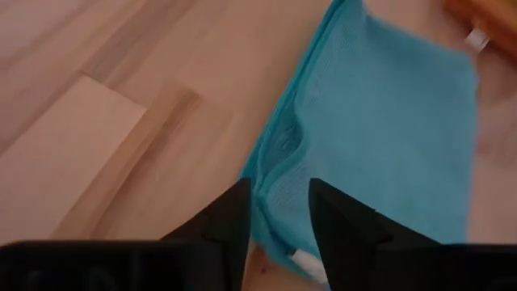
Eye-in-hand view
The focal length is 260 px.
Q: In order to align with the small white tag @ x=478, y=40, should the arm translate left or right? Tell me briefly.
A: Right, that's it.
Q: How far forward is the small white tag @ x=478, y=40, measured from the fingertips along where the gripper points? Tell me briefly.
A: 0.193 m.
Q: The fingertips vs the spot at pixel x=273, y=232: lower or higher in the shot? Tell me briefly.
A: The fingertips are higher in the shot.
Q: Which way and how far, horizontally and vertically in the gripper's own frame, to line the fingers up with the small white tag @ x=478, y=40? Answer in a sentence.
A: Shift 0.213 m to the right and 0.069 m up.
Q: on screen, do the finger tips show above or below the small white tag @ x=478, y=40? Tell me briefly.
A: The finger tips appear below the small white tag @ x=478, y=40 in the photo.
